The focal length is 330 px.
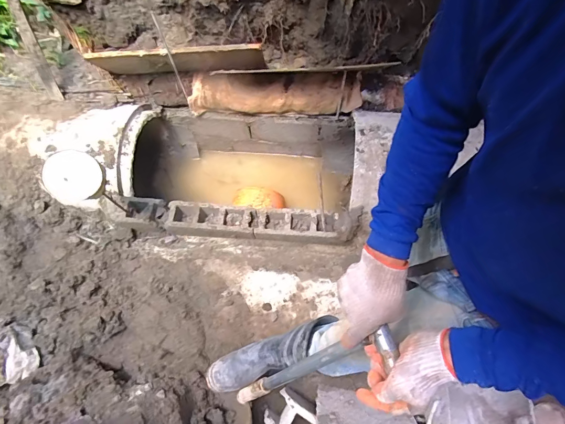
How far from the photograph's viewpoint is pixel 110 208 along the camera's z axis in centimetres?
145.2

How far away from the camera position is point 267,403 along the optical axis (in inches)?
46.91

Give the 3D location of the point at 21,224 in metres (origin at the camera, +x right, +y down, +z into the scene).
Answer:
(-1.167, 0.057, 1.489)

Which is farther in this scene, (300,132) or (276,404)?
(300,132)

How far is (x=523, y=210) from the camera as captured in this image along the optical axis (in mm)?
284

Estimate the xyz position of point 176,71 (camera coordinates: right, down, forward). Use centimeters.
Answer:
(-52.8, -69.9, 165.9)

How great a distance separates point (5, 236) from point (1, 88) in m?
0.792

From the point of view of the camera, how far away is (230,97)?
1.703 metres

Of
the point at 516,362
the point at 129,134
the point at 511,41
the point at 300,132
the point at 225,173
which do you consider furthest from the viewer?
the point at 225,173

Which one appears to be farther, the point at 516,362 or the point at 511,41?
the point at 516,362

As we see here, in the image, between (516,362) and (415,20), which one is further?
(415,20)

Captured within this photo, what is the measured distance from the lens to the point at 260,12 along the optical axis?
1.612 m

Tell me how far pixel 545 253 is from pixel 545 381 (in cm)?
18.6

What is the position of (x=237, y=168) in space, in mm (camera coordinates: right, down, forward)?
(-297, -285, 2194)

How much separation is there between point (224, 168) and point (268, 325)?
1.173 meters

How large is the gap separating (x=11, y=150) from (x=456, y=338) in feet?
6.132

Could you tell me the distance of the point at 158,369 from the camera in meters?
1.148

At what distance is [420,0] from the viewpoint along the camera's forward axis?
5.352 feet

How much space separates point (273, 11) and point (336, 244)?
116.9 centimetres

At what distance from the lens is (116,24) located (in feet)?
5.605

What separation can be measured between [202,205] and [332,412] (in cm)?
93.4

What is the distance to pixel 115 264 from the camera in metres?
1.450

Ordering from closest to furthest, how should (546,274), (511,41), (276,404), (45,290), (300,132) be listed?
(511,41), (546,274), (276,404), (45,290), (300,132)
